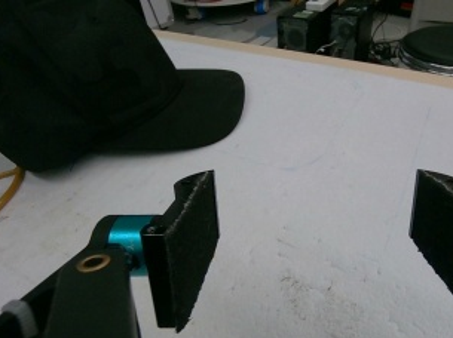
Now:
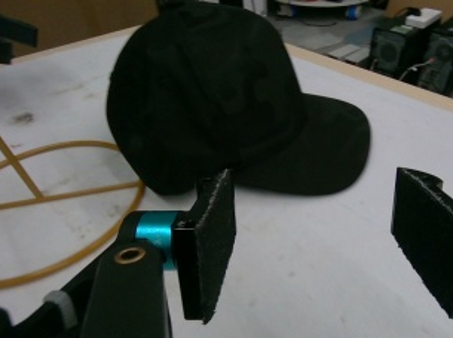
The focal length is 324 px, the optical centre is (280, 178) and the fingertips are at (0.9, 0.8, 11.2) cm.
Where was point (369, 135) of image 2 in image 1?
[243, 91]
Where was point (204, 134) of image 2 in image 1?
[66, 104]
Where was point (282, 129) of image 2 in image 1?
[154, 94]
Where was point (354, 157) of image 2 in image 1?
[228, 110]
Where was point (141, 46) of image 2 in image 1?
out of view
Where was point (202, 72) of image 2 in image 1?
[49, 44]
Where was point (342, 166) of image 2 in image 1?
[218, 119]
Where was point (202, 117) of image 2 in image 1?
[60, 88]
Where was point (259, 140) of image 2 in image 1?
[129, 105]
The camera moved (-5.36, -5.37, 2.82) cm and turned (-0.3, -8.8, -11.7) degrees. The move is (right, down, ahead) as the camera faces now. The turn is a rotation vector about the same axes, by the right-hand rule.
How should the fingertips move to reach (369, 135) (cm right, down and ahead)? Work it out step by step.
Match in image 1: (243, 91)
Lens distortion: small
Corrected for the turn = (243, 91) rotated by (0.3, 8.8, 11.7) degrees = (311, 89)
Shift in x = 311 - 369 = -58 px
Pixels from centre = 311 - 280 = 31 px
Depth = (focal length * move right - pixels from centre * move ahead) / shift = (324 * (-5.36) - 31 * 2.82) / (-58) = (-1736.64 - 87.42) / (-58) = -1824.06 / (-58) = 31.4 cm
Right of the camera = (x - centre x) * depth / focal length = (369 - 280) * 31.4 / 324 = 8.6 cm
Down from the camera = (y - centre y) * depth / focal length = (135 - 178) * 31.4 / 324 = -4.2 cm
Offset = (right, down, depth) - fingertips = (8.6, -4.2, 31.4) - (0.9, 0.8, 11.2) = (7.7, -5.0, 20.2) cm
Between the fingers? no
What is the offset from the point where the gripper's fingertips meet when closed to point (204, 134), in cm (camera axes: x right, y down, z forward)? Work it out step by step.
Match in image 1: (66, 104)
Lens distortion: small
Corrected for the turn = (66, 104) rotated by (0.3, 8.8, 11.7) degrees = (148, 74)
Shift in y = 74 - 134 = -60 px
Pixels from centre = 74 - 178 = -104 px
Depth = (focal length * move down - pixels from centre * move ahead) / shift = (324 * (-5.37) - (-104) * 2.82) / (-60) = (-1739.88 - (-293.28)) / (-60) = -1446.6 / (-60) = 24.1 cm
Right of the camera = (x - centre x) * depth / focal length = (204 - 280) * 24.1 / 324 = -5.7 cm
Down from the camera = (y - centre y) * depth / focal length = (134 - 178) * 24.1 / 324 = -3.3 cm
Offset = (right, down, depth) - fingertips = (-5.7, -3.3, 24.1) - (0.9, 0.8, 11.2) = (-6.6, -4.1, 12.9) cm
Between the fingers? no
